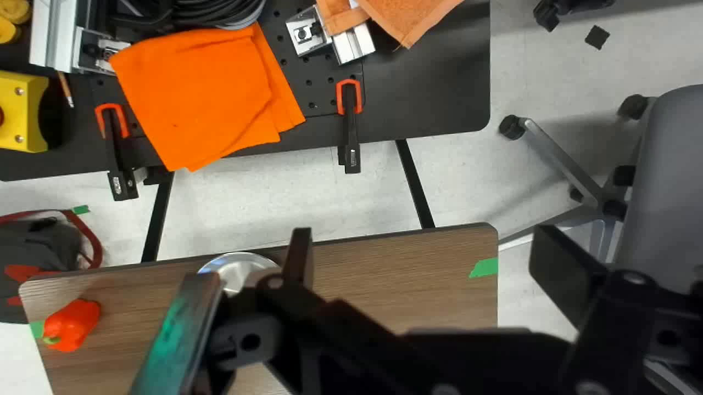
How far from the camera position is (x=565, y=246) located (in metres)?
0.139

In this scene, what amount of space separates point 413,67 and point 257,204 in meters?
0.835

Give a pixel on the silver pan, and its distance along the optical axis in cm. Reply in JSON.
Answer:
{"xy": [235, 266], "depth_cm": 51.8}

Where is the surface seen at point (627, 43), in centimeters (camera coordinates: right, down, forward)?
(79.9, -45.1, 116.9)

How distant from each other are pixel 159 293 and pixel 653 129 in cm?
89.8

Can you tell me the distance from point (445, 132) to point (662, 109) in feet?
1.788

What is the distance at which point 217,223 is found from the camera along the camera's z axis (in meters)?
1.213

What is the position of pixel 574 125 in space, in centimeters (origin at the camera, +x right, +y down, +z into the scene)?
(67.8, -22.1, 122.8)

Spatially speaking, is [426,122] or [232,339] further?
[426,122]

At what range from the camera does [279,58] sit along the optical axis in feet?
1.486

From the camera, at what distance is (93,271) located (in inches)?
20.30

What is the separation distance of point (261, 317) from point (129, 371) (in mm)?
562

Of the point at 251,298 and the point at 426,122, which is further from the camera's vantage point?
the point at 426,122

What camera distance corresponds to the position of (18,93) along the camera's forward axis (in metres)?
0.403

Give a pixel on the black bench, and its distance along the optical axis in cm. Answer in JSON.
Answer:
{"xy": [428, 105], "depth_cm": 48.3}

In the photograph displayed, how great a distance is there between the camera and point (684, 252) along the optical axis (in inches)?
30.95

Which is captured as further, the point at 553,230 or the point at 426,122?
the point at 426,122

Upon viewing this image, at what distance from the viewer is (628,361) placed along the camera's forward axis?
78 millimetres

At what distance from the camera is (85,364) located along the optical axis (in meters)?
0.545
